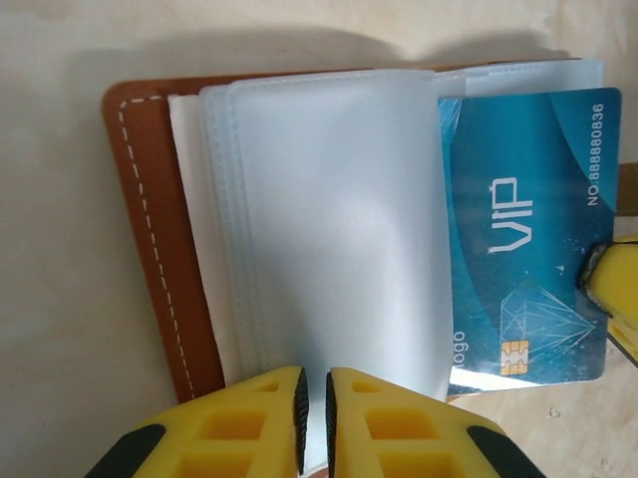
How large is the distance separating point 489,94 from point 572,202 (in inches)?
1.49

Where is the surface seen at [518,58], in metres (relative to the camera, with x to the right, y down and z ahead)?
(0.068, -0.061, 0.127)

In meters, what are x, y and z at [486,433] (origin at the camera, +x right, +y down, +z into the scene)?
(0.028, 0.030, 0.061)

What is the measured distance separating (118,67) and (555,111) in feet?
0.34

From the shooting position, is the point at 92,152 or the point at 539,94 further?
the point at 539,94

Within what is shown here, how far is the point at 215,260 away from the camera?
0.08 meters

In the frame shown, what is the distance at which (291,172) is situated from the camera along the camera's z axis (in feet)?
0.26

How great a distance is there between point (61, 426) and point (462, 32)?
5.38 inches

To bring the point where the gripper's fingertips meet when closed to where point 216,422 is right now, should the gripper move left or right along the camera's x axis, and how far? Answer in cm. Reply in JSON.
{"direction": "left", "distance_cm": 1.8}

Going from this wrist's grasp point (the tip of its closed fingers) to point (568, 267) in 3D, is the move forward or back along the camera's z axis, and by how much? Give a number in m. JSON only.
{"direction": "forward", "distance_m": 0.018}

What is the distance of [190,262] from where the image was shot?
0.261ft

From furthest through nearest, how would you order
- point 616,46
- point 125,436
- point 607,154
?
point 616,46
point 607,154
point 125,436

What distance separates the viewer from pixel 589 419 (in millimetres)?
199

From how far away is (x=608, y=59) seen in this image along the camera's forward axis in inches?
6.21

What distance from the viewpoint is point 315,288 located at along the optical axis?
8.7 cm

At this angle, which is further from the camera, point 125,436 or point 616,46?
point 616,46

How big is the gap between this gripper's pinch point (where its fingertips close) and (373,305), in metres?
0.02

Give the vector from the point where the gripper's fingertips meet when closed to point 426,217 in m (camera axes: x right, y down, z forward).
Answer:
(0.027, -0.040, 0.004)

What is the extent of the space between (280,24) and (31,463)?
0.10 meters

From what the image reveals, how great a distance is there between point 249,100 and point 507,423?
0.16 metres

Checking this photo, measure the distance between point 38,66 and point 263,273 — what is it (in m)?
0.05

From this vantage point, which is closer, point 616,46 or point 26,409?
point 26,409

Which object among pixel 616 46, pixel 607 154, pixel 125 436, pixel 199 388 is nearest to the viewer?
pixel 125 436

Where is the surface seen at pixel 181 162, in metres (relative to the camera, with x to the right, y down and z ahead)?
(-0.025, -0.015, 0.074)

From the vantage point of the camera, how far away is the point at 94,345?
73mm

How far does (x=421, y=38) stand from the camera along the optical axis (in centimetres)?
10.4

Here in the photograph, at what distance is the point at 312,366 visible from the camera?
0.297ft
